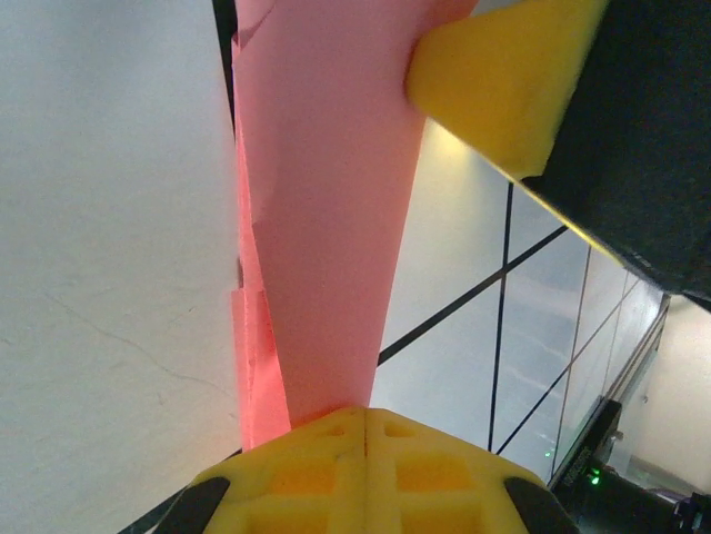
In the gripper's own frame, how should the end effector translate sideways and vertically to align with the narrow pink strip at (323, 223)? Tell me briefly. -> You'd move 0.7 centimetres left and 4.1 centimetres up.
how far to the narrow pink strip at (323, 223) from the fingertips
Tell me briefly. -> 4.4 centimetres.
